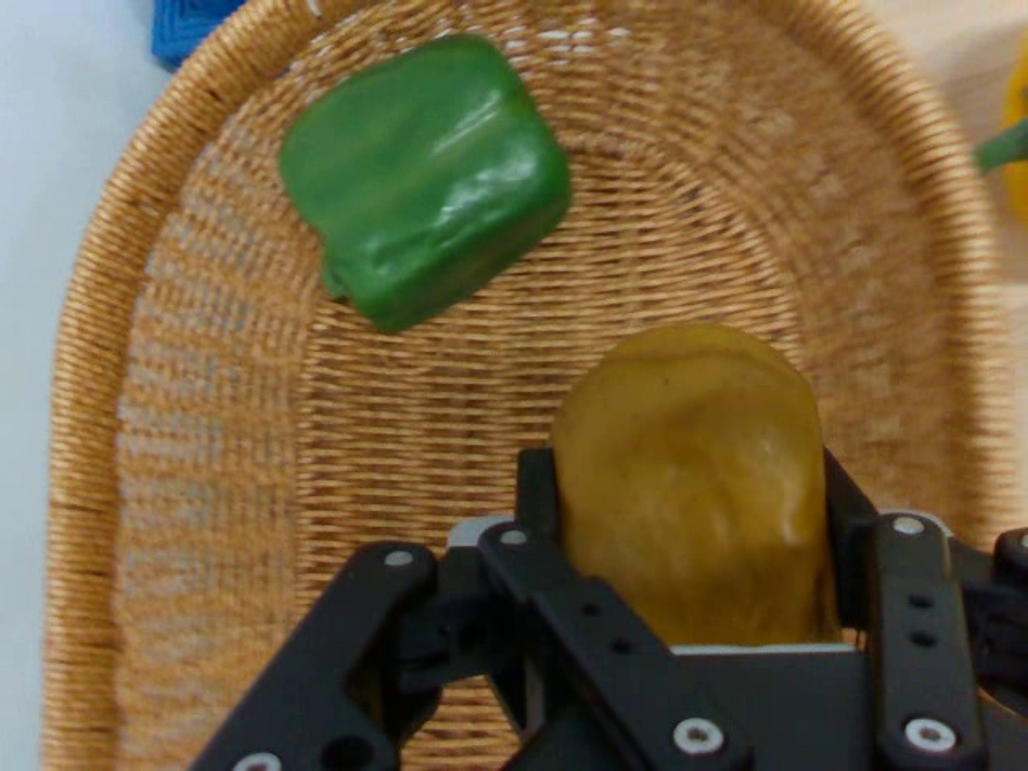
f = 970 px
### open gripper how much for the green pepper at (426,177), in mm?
71 mm

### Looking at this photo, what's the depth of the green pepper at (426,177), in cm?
27.4 cm

